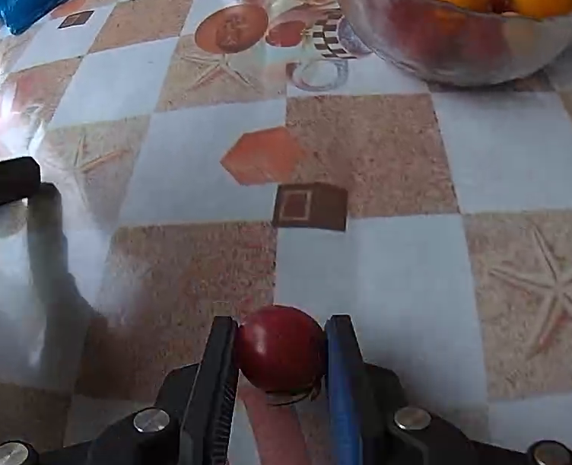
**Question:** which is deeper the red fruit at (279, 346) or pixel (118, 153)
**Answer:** pixel (118, 153)

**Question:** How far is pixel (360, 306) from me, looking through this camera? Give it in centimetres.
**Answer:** ~14.3 centimetres

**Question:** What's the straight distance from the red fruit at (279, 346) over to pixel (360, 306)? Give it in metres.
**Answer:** ~0.039 metres

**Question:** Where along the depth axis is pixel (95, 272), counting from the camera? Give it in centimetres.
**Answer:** ~16.3 centimetres

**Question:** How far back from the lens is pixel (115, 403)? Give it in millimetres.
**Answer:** ~134 millimetres

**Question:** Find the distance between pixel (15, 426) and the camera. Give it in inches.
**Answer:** ~5.2 inches

